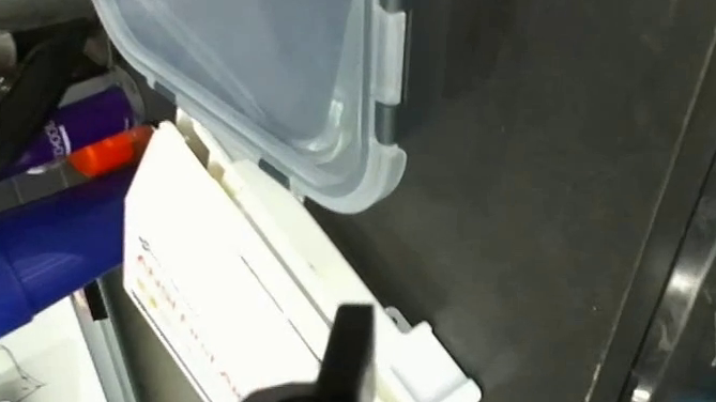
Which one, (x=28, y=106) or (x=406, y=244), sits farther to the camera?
(x=28, y=106)

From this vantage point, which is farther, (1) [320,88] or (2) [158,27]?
(2) [158,27]

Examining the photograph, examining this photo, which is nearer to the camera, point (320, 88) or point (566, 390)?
point (320, 88)

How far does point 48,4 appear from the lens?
0.51m

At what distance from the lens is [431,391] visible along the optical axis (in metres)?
0.40

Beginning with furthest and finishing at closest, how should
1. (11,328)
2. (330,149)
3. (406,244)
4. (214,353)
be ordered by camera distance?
(11,328) > (214,353) > (406,244) > (330,149)

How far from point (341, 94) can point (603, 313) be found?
14.6 cm

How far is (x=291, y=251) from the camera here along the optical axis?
0.41 meters

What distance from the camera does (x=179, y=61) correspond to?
350mm

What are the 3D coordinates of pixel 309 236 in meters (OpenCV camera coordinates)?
(-0.024, 0.019, 0.415)

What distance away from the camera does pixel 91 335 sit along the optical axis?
1.08 m

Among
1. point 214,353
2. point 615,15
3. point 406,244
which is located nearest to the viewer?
point 615,15

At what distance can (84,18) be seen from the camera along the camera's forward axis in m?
0.53

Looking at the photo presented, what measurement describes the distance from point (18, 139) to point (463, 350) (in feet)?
0.97

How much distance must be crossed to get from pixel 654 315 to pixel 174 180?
10.41 inches

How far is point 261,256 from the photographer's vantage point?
419 millimetres

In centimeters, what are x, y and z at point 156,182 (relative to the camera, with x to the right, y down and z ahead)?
(-11.2, -1.0, 45.9)

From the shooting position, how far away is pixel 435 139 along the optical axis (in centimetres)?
35.4

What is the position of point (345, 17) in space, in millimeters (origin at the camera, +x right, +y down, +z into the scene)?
(-4, -58, 256)

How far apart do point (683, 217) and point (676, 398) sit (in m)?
0.15

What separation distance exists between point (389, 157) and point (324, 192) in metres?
0.04

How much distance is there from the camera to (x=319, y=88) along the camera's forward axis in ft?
0.93

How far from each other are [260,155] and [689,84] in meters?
0.16
